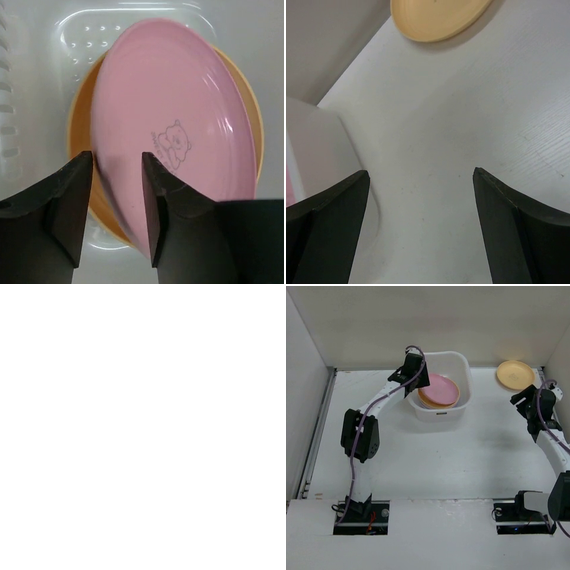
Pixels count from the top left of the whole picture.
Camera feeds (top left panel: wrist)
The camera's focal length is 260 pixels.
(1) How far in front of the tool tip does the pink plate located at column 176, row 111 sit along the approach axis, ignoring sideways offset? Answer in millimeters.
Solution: 72 millimeters from the fingertips.
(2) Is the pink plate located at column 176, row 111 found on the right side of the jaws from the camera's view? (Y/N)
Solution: Y.
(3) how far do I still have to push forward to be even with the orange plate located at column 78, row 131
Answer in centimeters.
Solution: Looks like 5.3 centimeters.
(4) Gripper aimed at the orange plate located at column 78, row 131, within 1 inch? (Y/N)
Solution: N.
